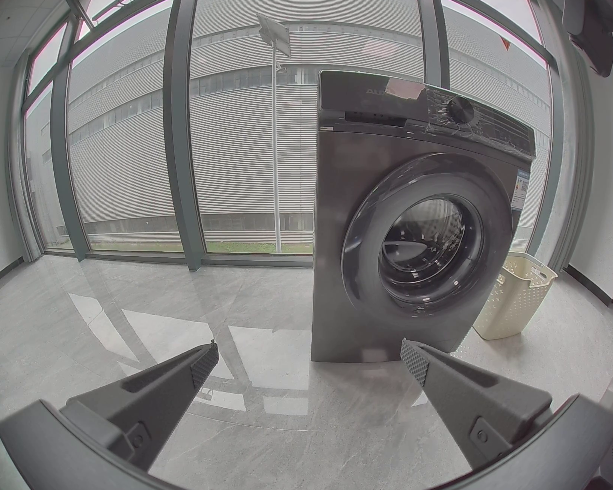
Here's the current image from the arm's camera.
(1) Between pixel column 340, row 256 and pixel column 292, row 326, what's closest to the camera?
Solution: Pixel column 340, row 256.
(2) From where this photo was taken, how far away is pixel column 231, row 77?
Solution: ~33.0 inches.
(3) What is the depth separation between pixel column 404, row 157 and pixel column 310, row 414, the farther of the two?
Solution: ~4.8 inches.
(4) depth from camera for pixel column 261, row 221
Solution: ~47.6 inches.
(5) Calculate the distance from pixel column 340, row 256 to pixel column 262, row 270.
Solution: ~33.8 inches.
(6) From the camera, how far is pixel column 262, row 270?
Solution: ~47.6 inches.
